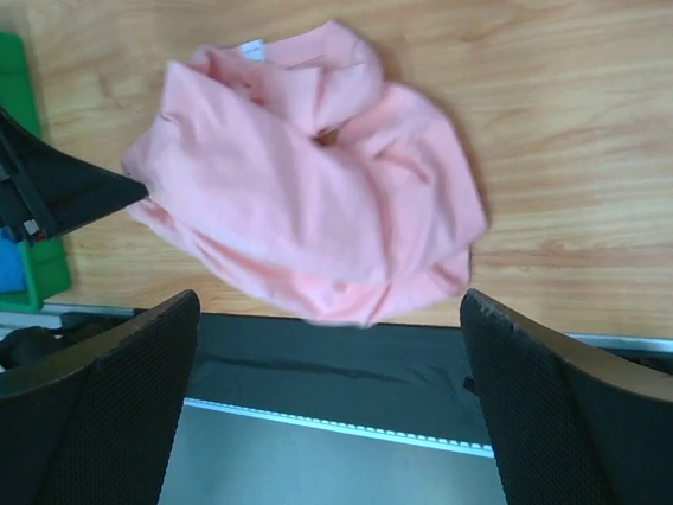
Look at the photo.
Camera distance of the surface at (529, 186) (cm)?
37.4 cm
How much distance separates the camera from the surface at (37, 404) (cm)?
6.8 cm
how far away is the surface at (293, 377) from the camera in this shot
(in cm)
52.1 cm
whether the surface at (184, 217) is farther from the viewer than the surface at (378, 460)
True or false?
false
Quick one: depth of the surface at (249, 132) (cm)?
38.9 cm
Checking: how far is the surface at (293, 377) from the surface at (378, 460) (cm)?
12.8 cm
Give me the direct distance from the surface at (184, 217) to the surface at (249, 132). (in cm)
9.5 cm
